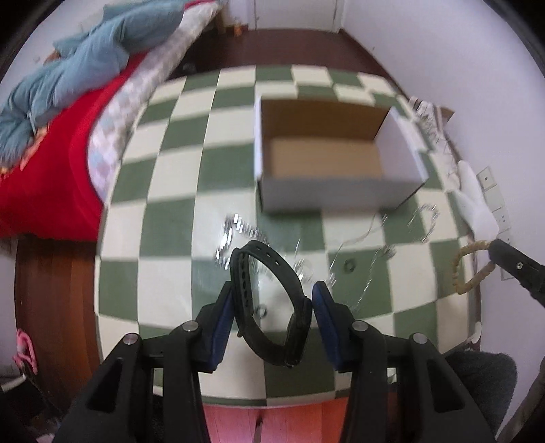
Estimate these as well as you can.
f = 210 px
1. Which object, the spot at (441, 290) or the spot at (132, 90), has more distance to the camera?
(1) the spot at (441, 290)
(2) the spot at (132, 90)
2
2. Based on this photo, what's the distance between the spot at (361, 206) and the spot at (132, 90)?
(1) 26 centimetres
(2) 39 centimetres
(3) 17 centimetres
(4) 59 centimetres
4
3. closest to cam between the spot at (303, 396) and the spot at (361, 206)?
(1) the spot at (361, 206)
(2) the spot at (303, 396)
2
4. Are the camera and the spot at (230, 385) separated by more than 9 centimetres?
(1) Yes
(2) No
1
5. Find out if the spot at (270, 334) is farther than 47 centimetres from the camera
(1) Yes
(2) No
2
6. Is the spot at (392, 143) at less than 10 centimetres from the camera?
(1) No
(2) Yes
1
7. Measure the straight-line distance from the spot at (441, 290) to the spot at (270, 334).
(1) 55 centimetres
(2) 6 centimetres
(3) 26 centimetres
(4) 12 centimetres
3
